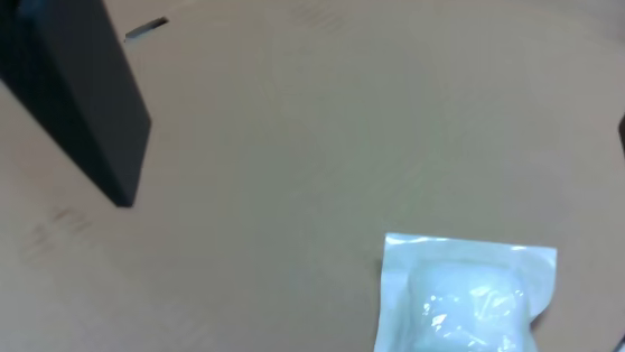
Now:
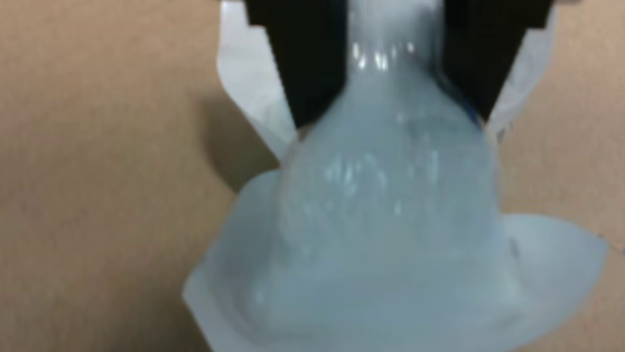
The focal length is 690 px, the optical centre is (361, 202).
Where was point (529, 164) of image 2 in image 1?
[561, 311]
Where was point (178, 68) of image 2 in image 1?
[381, 261]
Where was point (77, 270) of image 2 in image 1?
out of view
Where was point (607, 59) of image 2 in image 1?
[601, 247]
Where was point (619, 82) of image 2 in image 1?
[607, 261]
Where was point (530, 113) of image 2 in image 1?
[560, 282]
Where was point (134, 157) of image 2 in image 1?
[372, 312]
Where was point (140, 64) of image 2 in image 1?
[363, 260]
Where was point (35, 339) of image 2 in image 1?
out of view
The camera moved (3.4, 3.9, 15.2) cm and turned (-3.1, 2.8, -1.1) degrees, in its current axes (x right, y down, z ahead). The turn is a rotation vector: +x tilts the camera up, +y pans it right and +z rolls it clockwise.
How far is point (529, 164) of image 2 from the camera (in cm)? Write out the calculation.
Same point in image 1: (561, 311)
Lens distortion: small
Corrected for the turn = (561, 311) rotated by (3.1, -2.8, 1.1) degrees = (522, 275)
Shift in y = 275 - 164 = 111 px
Pixels from centre = 275 - 202 = 73 px
Depth = (focal length * move down - pixels from centre * move ahead) / shift = (690 * 3.9 - 73 * 15.2) / 111 = (2691 - 1109.6) / 111 = 1581.4 / 111 = 14.2 cm
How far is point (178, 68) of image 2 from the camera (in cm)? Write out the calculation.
Same point in image 1: (381, 261)
Lens distortion: small
Corrected for the turn = (381, 261) rotated by (3.1, -2.8, 1.1) degrees = (346, 224)
Shift in x = 346 - 178 = 168 px
Pixels from centre = 346 - 361 = -15 px
Depth = (focal length * move right - pixels from centre * move ahead) / shift = (690 * 3.4 - (-15) * 15.2) / 168 = (2346 - (-228)) / 168 = 2574 / 168 = 15.3 cm
